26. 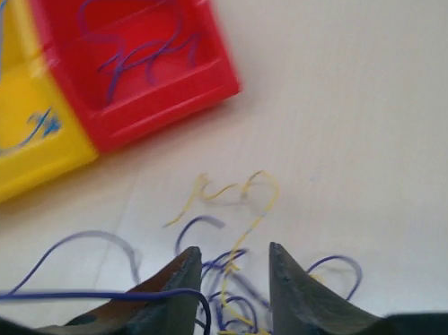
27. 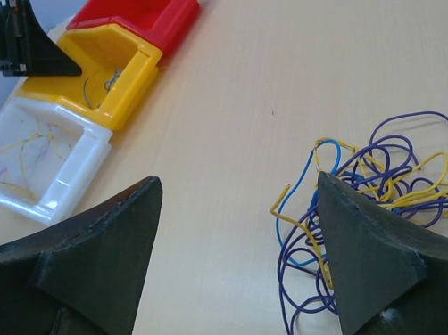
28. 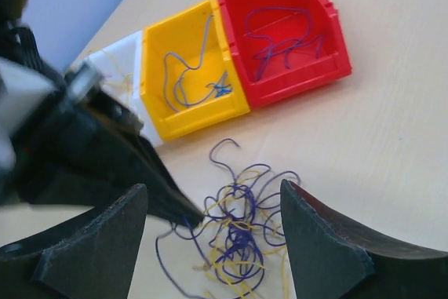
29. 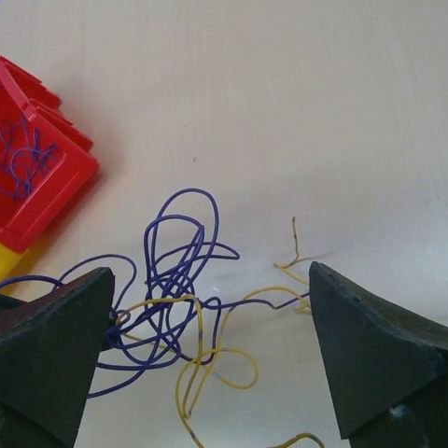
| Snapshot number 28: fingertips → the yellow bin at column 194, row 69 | 35 centimetres |
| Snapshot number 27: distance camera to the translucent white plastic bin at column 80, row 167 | 39 centimetres |
